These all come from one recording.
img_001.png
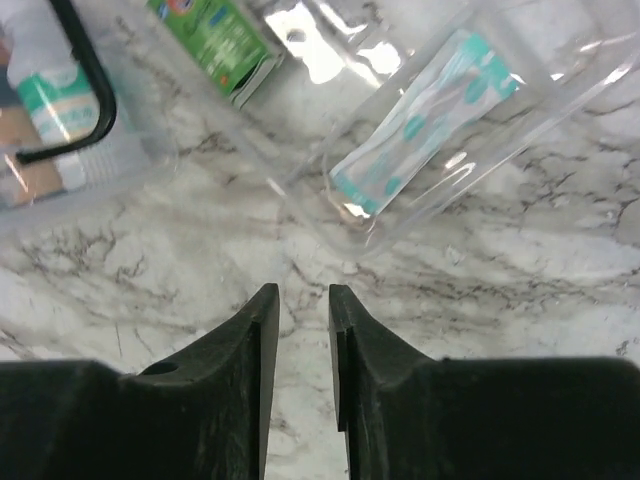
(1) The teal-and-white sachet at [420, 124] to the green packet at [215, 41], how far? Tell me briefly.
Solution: 103 mm
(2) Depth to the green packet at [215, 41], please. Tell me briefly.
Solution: 179 mm, roughly.
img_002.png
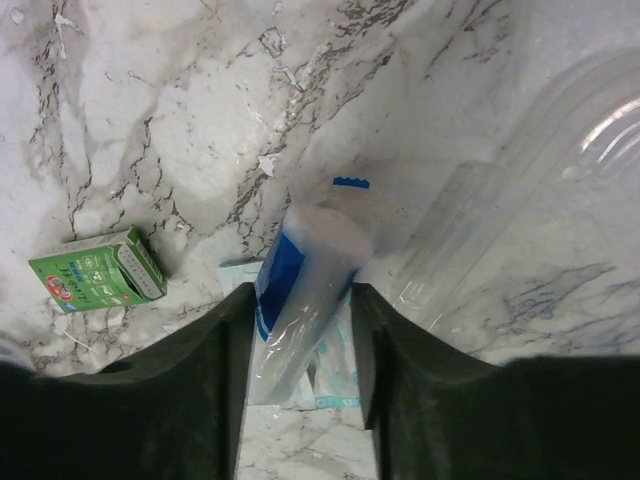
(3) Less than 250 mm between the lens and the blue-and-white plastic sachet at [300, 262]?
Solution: yes
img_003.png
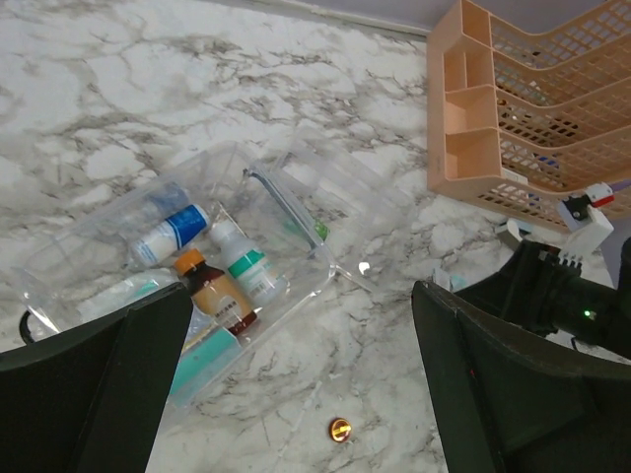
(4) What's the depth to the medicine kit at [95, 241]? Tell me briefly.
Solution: Estimated at 397 mm.
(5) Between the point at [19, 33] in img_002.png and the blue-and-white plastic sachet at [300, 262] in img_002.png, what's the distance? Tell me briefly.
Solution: 141 mm
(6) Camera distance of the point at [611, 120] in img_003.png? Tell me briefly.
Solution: It's about 650 mm away.
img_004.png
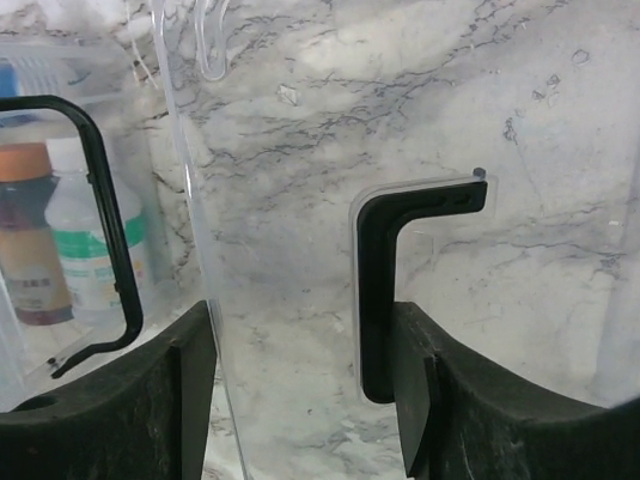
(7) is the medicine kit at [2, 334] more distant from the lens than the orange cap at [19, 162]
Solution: no
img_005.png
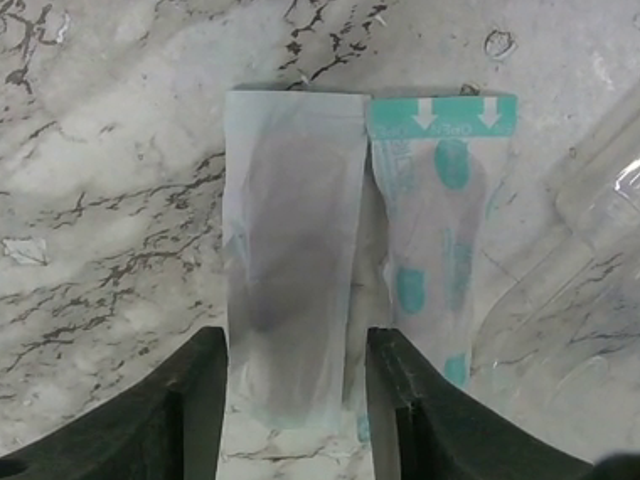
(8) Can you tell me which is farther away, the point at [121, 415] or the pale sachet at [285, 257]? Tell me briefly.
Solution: That would be the pale sachet at [285, 257].
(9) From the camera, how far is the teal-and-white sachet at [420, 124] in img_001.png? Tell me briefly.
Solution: It's roughly 188 mm from the lens.
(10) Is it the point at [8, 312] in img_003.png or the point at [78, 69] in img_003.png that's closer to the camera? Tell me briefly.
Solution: Pretty sure it's the point at [8, 312] in img_003.png.
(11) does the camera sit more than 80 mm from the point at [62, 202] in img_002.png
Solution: yes
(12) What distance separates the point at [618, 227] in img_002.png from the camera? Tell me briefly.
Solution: Approximately 131 mm.
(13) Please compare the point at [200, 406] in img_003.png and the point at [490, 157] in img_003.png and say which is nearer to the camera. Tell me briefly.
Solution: The point at [200, 406] in img_003.png is closer to the camera.
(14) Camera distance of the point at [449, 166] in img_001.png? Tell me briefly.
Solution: 194 mm or so.
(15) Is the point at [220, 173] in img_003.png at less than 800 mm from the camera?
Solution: yes
